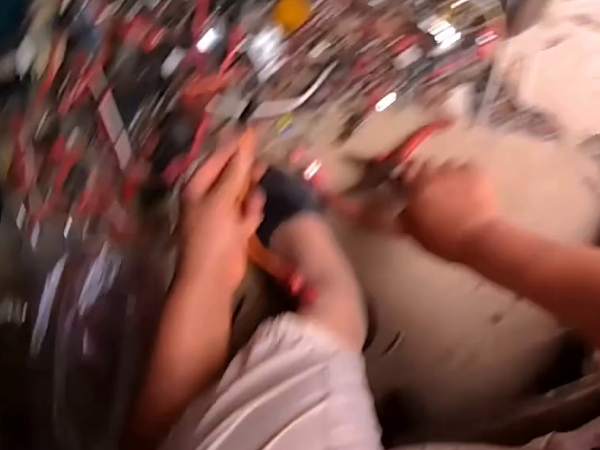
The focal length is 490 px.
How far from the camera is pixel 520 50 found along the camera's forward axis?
476 mm

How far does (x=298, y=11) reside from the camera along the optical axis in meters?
0.489

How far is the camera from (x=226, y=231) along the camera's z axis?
41.2 cm

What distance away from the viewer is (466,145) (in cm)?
50.1

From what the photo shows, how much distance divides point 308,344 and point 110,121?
35.6 centimetres

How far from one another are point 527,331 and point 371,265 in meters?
0.222

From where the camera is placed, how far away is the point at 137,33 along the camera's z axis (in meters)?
0.502

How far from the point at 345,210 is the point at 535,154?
232mm

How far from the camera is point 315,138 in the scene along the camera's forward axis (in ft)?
1.777

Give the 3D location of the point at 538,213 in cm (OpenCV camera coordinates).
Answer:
(27.7, -0.9, 52.3)

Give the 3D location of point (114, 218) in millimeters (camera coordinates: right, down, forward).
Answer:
(-239, 3, 588)

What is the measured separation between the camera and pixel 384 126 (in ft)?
1.707

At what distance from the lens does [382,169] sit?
0.529m

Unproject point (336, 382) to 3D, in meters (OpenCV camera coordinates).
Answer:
(0.018, 0.103, 0.310)

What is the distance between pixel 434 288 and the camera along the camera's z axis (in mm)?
587
